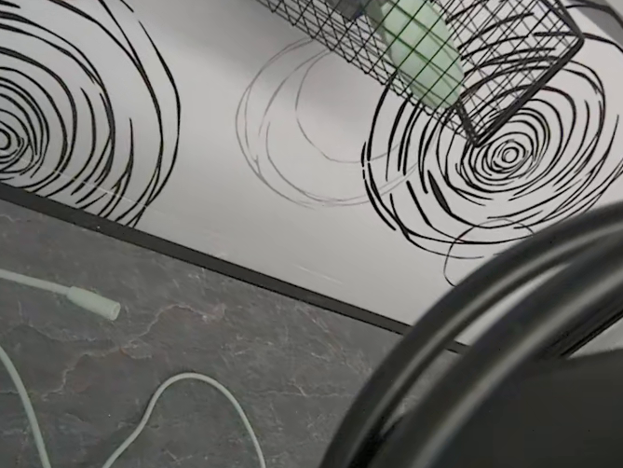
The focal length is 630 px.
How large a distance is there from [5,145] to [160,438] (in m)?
0.285

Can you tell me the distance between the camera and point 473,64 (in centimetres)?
59.2

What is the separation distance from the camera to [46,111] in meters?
0.549

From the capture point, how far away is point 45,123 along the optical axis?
0.557 m

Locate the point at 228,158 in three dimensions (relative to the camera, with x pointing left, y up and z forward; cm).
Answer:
(8.2, 6.8, 61.6)

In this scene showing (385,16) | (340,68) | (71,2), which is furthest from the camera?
(340,68)

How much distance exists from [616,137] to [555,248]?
2.203 feet

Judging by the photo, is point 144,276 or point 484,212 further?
point 484,212

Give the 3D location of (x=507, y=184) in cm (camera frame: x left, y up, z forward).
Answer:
(-21.9, 5.1, 70.2)

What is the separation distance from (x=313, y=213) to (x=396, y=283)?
0.523 feet

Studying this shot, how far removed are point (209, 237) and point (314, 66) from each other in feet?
0.692

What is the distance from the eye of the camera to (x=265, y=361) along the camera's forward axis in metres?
0.603

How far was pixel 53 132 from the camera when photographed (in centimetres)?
56.3

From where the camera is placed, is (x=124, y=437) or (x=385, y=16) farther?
(x=124, y=437)

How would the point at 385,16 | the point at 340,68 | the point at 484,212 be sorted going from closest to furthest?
the point at 385,16
the point at 340,68
the point at 484,212

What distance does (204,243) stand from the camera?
0.677 metres

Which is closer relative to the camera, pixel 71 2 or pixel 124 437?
pixel 124 437

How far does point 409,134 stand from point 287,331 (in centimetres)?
22.6

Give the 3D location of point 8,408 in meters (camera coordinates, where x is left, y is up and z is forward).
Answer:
(0.209, -0.113, 0.425)

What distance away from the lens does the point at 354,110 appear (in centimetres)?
60.6

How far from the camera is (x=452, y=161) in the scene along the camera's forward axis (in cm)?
66.7

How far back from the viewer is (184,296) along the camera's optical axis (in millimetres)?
590

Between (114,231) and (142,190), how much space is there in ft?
0.155
